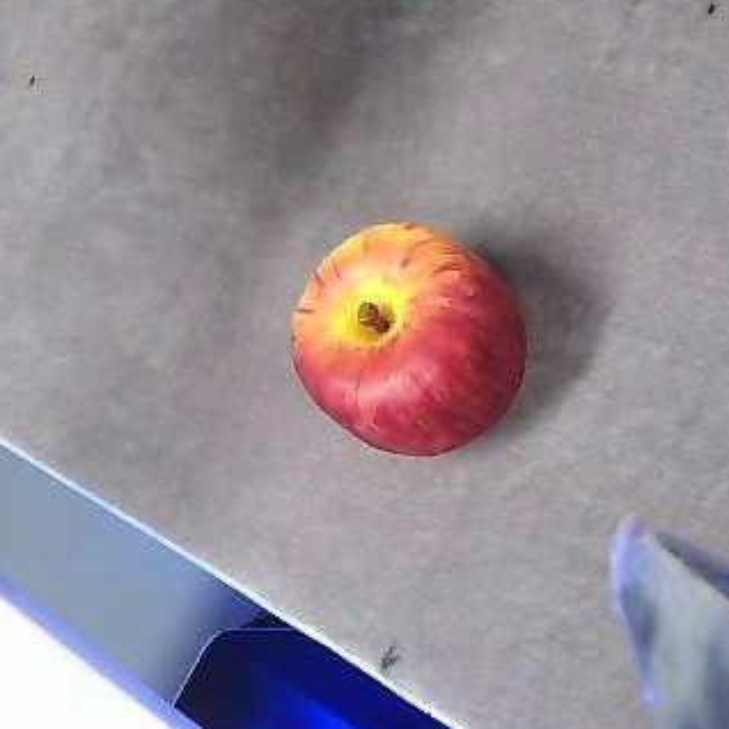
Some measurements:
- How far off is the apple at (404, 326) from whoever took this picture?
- The camera is 0.302 m from the apple at (404, 326).
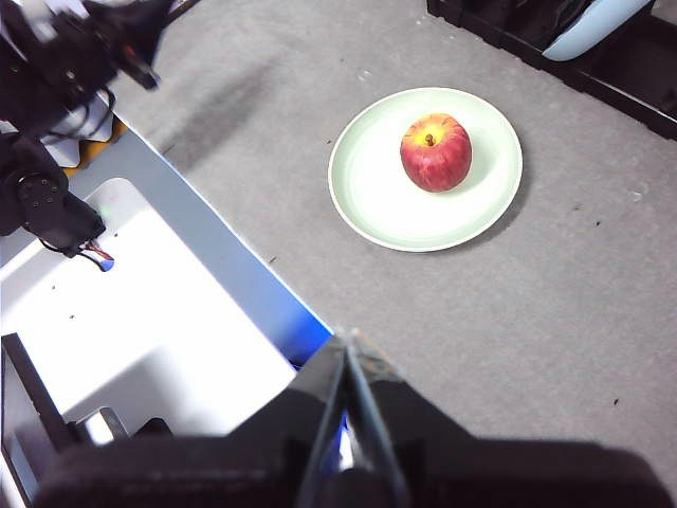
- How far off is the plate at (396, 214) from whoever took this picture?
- The camera is 0.509 m from the plate at (396, 214).
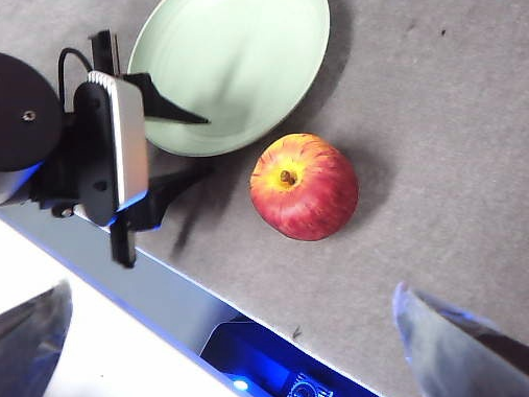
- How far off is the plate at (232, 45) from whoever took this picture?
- The camera is 0.442 m from the plate at (232, 45).
